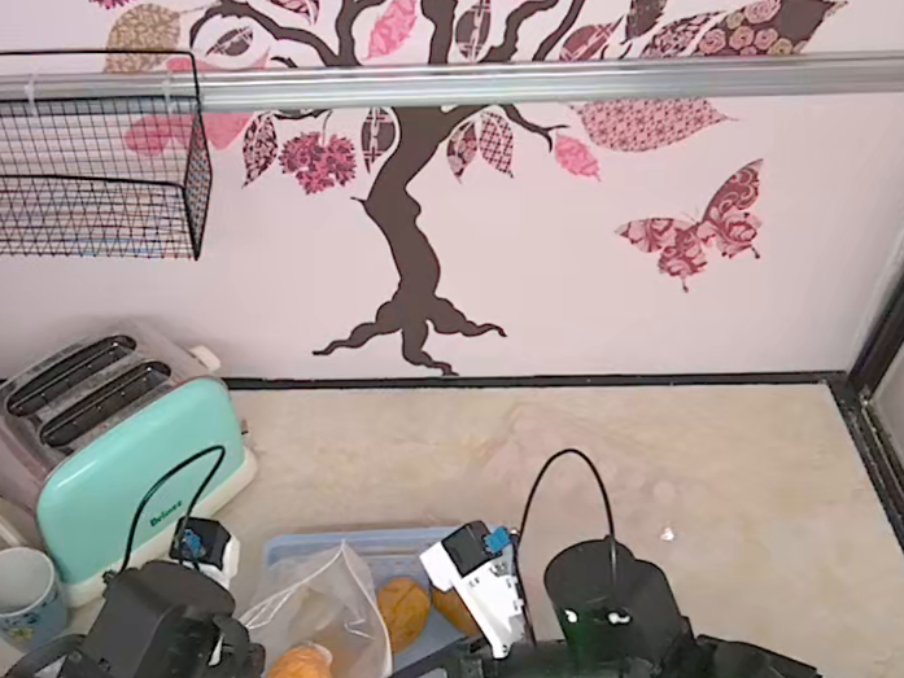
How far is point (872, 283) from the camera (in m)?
1.20
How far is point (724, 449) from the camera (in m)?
1.17
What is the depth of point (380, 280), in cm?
116.3
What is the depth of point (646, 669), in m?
0.56
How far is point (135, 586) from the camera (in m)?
0.50
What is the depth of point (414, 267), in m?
1.16
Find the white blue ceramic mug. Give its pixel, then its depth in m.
(12, 585), 0.944 m
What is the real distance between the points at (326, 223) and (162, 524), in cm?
39.3
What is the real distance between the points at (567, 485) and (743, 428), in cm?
26.2
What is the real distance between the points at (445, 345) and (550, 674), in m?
0.69
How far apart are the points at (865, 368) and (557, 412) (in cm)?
42.1
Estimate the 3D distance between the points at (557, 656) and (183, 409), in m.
0.51
